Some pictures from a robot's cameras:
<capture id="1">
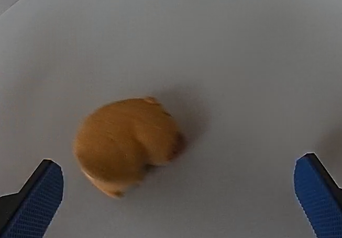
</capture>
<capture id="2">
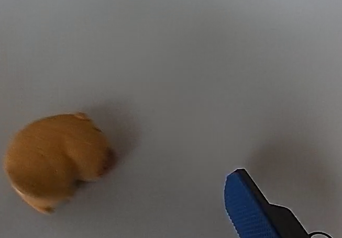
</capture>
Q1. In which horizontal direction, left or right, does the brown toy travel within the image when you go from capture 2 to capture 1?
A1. Right.

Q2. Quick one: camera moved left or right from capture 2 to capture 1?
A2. Left.

